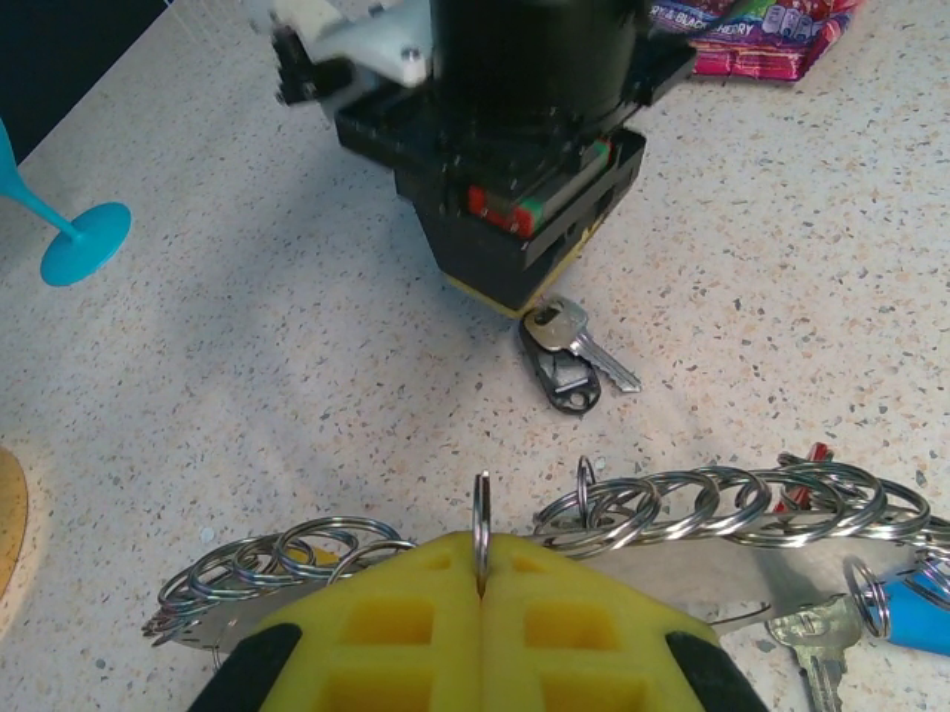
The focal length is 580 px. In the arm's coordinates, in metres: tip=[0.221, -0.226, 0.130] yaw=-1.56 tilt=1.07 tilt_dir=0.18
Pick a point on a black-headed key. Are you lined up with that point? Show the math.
Black-headed key: pixel (572, 367)
Where the gripper would land if lowered vertically: (591, 647)
Error right in the image: about 0.003 m
Error up in the image: about 0.101 m
Image right, in the arm's axes = (cos(yaw), sin(yaw)) = (cos(-1.56), sin(-1.56)) = (0.011, -1.000)
Image up, in the arm's axes = (-sin(yaw), cos(yaw)) = (1.000, 0.011)
Move = error right * image right + error up * image up = 0.003 * (0.011, -1.000) + 0.101 * (1.000, 0.011) = (0.101, -0.002) m
New position = tip + move = (0.221, -0.226) + (0.101, -0.002) = (0.322, -0.228) m
Length of the move = sqrt(0.101^2 + (-0.002)^2) = 0.101 m
Lined up (within 0.02 m)? 0.101 >= 0.02, so no
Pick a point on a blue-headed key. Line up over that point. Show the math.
Blue-headed key: pixel (898, 611)
Where the gripper would land if lowered vertically: (591, 647)
Error right in the image: about 0.088 m
Error up in the image: about 0.006 m
Image right, in the arm's axes = (cos(yaw), sin(yaw)) = (cos(-1.56), sin(-1.56)) = (0.011, -1.000)
Image up, in the arm's axes = (-sin(yaw), cos(yaw)) = (1.000, 0.011)
Move = error right * image right + error up * image up = 0.088 * (0.011, -1.000) + 0.006 * (1.000, 0.011) = (0.007, -0.088) m
New position = tip + move = (0.221, -0.226) + (0.007, -0.088) = (0.228, -0.314) m
Length of the move = sqrt(0.007^2 + (-0.088)^2) = 0.088 m
Lined up to begin with (within 0.02 m)? 0.088 >= 0.02, so no
